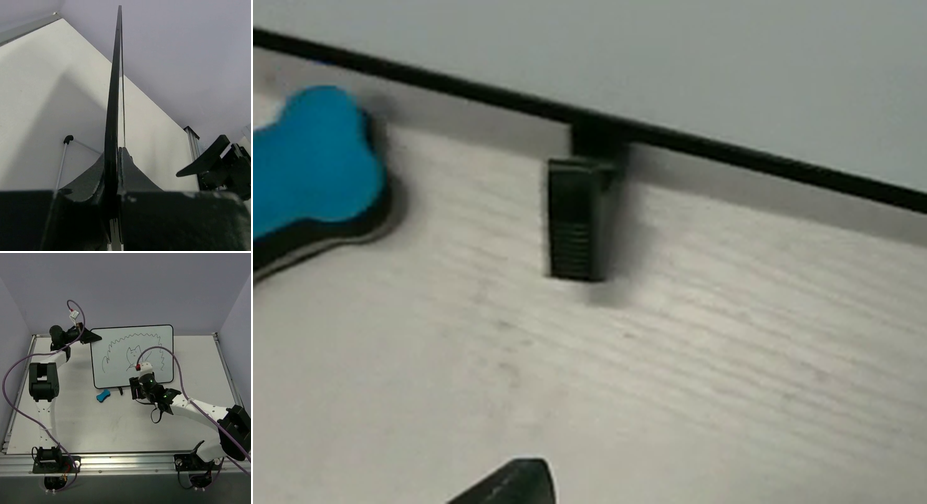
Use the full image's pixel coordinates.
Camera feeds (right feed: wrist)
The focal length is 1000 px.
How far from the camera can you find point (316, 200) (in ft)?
0.903

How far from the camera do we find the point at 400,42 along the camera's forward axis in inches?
10.44

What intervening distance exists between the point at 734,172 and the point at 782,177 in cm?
1.3

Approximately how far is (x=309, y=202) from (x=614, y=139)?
82mm

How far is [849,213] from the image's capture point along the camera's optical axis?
0.849 ft

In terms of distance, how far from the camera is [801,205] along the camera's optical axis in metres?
0.262

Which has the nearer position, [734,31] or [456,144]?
[734,31]

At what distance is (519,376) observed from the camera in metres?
0.270

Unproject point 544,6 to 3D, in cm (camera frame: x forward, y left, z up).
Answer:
(24.5, 1.0, 5.8)

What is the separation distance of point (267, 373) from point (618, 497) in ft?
0.338

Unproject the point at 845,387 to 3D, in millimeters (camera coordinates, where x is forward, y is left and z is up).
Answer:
(250, -66, -35)

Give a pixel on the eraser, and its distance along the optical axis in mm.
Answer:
(254, 197), 278 mm

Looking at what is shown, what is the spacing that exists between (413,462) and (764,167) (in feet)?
0.398

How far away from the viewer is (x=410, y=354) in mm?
277

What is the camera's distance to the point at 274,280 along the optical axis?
291 mm

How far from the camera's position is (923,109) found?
22.7 centimetres
